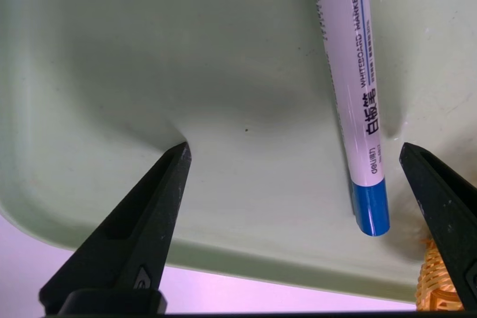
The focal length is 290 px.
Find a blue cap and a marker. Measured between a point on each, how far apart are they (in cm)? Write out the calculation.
Blue cap: pixel (368, 195), depth ≈ 13.6 cm
Marker: pixel (345, 18), depth ≈ 9.1 cm
Difference in the image plane ≈ 6.6 cm
Depth difference = 13.6 − 9.1 = 4.5 cm
Straight-line distance = √(difference in the image plane² + depth difference²) = √(6.6² + 4.5²) = 8.0 cm
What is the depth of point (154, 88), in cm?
10.4
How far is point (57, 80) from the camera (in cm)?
9.9
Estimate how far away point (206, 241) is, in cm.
15.5
